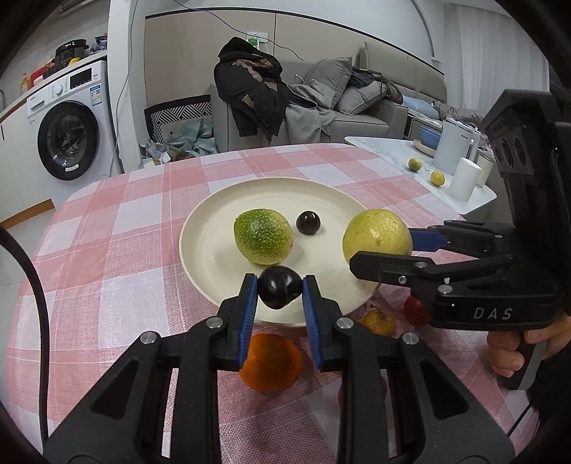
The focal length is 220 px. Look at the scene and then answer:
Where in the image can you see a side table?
[475,200]

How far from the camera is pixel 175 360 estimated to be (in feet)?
0.198

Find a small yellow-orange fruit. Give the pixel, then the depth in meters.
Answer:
(378,321), 0.136 meters

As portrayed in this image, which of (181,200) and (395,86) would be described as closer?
(181,200)

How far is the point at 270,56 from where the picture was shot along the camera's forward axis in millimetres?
1020

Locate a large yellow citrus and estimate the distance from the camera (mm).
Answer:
[377, 236], 140 mm

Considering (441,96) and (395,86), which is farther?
(441,96)

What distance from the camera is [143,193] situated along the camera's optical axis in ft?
0.969

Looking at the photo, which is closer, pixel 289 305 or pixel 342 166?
pixel 289 305

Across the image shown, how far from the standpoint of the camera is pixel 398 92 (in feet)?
4.083

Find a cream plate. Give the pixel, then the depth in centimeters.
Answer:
(214,228), 23.2 centimeters

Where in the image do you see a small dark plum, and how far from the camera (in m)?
(308, 222), 0.230 m

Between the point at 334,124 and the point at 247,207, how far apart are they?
1.175 metres

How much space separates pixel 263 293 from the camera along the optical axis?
0.374 ft

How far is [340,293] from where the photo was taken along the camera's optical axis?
178mm

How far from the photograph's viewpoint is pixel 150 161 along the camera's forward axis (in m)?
1.076

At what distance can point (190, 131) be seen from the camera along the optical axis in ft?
4.884

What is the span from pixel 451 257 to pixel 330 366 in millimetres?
260

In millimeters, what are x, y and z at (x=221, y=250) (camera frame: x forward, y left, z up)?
(212, 58, -26)

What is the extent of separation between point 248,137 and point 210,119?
0.710 metres

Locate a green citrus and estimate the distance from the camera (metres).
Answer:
(263,236), 0.175 metres

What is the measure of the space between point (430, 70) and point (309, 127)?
2507 mm

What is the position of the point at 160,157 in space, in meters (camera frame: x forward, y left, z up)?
(1.126, 0.717, 0.397)
